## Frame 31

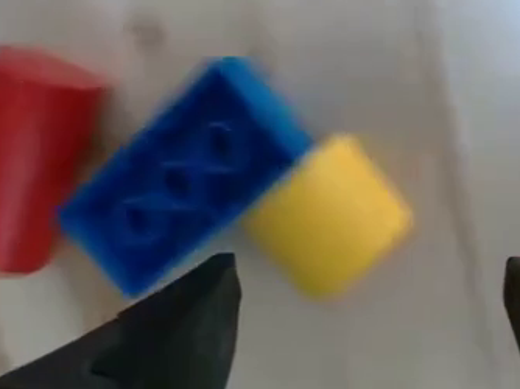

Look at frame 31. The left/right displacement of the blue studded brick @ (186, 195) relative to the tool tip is 4.7 cm left.
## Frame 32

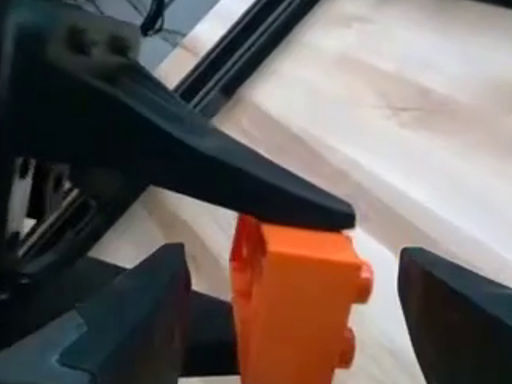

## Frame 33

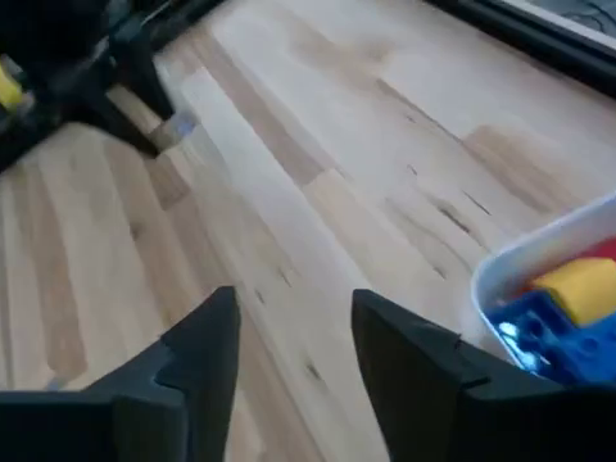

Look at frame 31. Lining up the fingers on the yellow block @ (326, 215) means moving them 1.1 cm left and 0.7 cm up.
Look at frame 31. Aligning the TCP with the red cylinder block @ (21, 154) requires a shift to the left.
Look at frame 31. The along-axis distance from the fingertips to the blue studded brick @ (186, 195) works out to 2.4 cm.
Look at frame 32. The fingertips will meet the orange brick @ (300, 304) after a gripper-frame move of 0.1 cm right, 0.8 cm down and 0.2 cm back.
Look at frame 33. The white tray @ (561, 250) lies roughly 19.7 cm from the fingertips.
